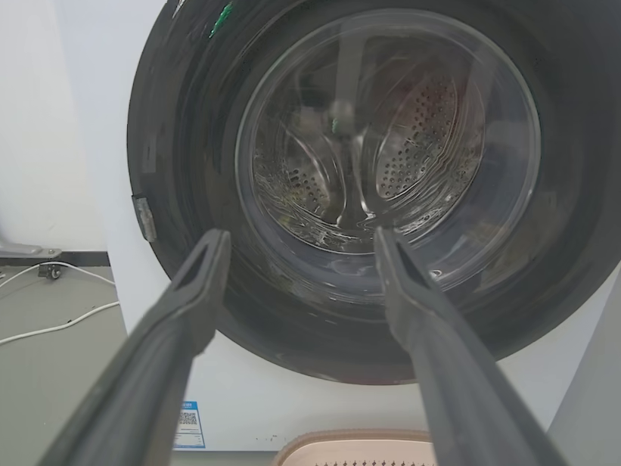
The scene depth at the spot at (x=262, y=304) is 42 centimetres.
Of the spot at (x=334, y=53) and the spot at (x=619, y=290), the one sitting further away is the spot at (x=619, y=290).
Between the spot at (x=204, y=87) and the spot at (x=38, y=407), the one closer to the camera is the spot at (x=204, y=87).
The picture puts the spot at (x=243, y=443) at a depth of 58 centimetres.
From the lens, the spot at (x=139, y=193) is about 36 centimetres away.
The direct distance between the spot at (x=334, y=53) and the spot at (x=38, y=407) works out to 81 centimetres.
